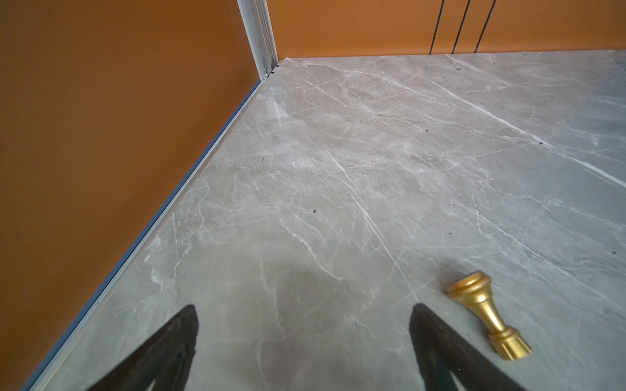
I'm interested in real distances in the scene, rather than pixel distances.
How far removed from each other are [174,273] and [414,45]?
522mm

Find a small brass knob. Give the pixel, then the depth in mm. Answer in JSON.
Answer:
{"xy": [487, 314], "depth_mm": 147}

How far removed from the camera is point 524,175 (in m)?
0.221

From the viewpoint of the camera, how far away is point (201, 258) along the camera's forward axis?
217mm

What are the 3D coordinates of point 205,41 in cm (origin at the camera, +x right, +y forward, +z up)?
(-17.1, 36.7, 23.5)

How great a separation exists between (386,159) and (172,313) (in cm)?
26.0

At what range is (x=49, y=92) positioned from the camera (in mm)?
205

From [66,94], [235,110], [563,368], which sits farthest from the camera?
[235,110]

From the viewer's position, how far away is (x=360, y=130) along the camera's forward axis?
0.299 metres

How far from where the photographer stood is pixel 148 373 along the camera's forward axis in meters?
0.065

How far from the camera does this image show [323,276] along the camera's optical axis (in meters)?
0.190

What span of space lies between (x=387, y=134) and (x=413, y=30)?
0.259m

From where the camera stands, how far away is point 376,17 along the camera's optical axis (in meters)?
0.410

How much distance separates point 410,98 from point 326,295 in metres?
0.292

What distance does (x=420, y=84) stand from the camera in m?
0.344

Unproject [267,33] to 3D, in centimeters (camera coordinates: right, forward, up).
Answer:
(-8.8, 48.0, 32.5)

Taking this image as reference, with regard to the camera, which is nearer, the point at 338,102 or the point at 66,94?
the point at 66,94

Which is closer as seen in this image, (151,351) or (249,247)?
(151,351)
